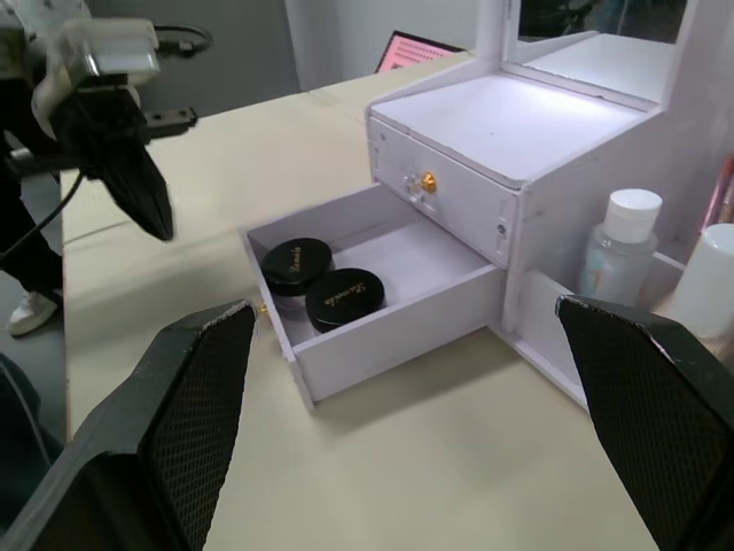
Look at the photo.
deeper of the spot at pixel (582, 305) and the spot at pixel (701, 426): The spot at pixel (582, 305)
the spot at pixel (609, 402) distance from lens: 8.4cm
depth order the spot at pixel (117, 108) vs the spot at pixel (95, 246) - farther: The spot at pixel (95, 246)
